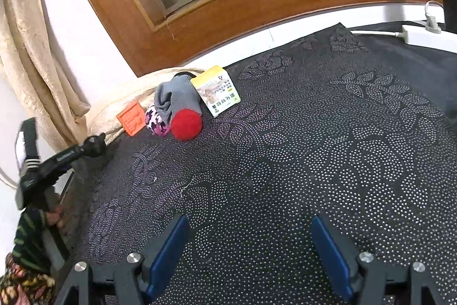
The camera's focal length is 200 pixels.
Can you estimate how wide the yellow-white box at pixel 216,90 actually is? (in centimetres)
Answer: 4.4 cm
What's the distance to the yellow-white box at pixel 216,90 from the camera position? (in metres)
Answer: 0.245 m
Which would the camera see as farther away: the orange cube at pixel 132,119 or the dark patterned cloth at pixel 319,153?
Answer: the orange cube
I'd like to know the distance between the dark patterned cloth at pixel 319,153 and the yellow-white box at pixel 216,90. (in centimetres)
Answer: 15.6 cm
